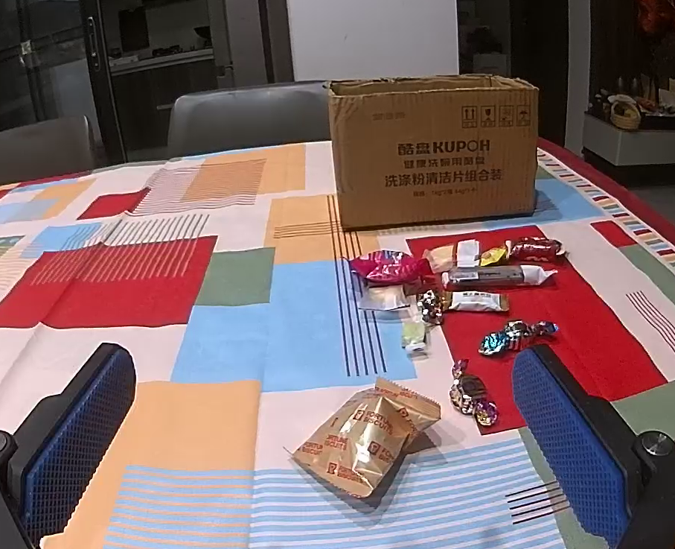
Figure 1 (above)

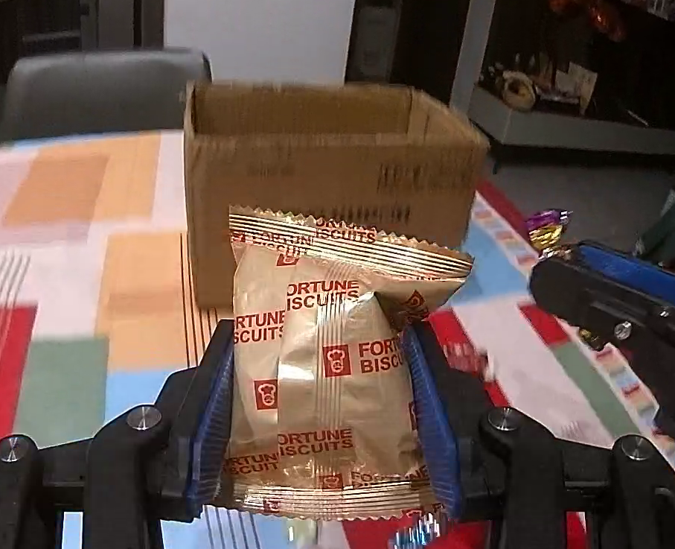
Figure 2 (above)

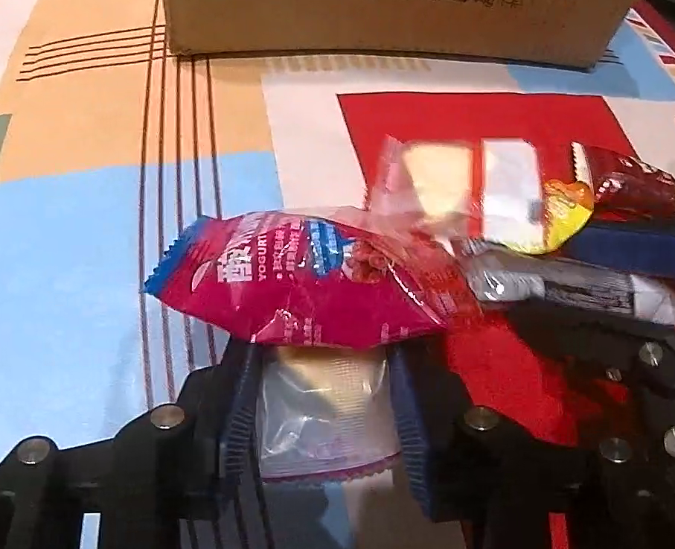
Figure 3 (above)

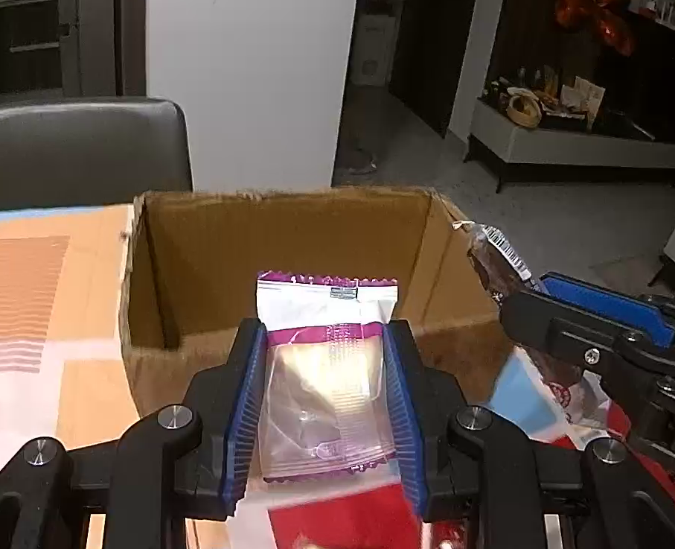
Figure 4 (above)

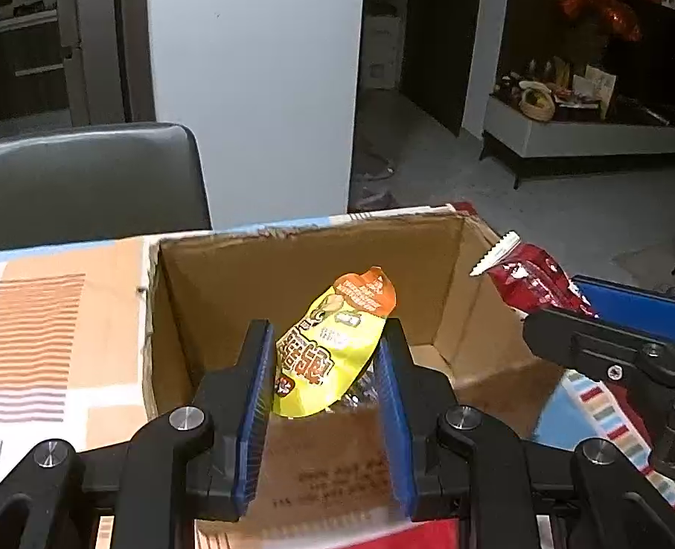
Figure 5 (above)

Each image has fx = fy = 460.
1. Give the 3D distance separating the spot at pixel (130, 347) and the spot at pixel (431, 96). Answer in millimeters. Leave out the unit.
2952
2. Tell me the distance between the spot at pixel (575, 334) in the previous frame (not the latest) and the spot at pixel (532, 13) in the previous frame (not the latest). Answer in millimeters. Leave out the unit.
2535
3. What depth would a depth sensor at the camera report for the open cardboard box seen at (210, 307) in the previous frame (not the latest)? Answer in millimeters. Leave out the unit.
371
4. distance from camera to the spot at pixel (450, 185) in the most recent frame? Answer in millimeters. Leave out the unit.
2211
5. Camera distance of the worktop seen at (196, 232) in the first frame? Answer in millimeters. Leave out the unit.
542
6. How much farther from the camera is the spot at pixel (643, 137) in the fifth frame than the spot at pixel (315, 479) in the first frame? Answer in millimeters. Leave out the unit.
2014
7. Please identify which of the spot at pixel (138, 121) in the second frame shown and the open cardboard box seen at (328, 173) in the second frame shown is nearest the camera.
open cardboard box seen at (328, 173) in the second frame shown
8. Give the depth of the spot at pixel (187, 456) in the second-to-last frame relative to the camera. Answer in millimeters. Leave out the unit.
76
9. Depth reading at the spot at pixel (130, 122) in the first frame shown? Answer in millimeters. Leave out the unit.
3288
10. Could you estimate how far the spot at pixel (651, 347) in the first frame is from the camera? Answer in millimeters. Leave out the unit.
306
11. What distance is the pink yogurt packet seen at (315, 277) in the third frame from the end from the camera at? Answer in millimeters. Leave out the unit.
100
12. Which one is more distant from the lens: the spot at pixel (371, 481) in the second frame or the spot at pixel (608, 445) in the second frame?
spot at pixel (608, 445) in the second frame
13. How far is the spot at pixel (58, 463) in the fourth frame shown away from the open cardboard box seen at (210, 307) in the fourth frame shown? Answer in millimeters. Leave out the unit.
311
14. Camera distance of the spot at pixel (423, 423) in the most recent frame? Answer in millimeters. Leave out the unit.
85
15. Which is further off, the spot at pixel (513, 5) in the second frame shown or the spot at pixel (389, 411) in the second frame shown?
spot at pixel (513, 5) in the second frame shown
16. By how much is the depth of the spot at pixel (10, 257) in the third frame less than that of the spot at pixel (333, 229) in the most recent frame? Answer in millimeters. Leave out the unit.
186
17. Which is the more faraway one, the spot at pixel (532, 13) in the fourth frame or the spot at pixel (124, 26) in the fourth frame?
spot at pixel (532, 13) in the fourth frame
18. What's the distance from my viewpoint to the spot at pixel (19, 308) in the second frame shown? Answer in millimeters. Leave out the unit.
333
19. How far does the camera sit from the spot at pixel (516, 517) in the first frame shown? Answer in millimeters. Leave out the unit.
216
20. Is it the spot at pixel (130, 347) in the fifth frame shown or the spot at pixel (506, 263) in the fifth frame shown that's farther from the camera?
spot at pixel (130, 347) in the fifth frame shown
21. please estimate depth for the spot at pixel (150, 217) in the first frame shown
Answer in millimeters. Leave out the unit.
594
